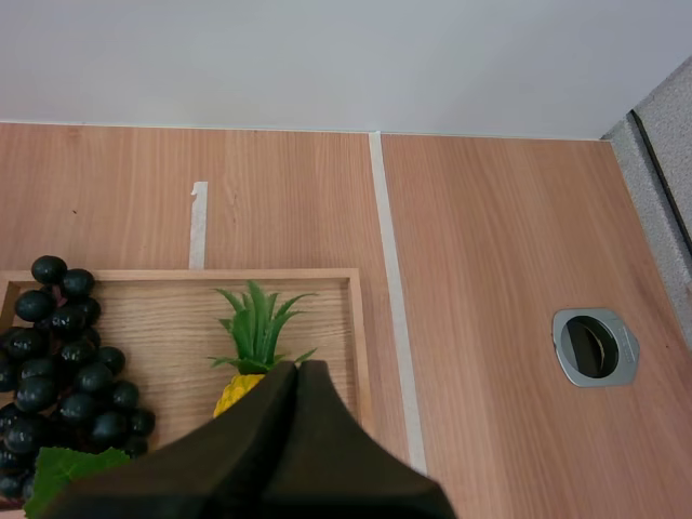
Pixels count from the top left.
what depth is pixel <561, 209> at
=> 41.9 cm
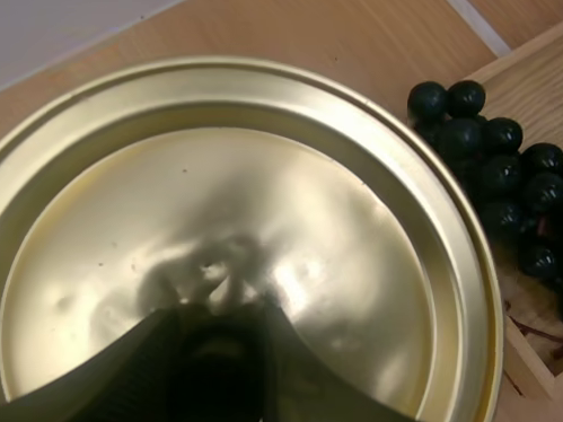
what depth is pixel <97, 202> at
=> 14.8 cm
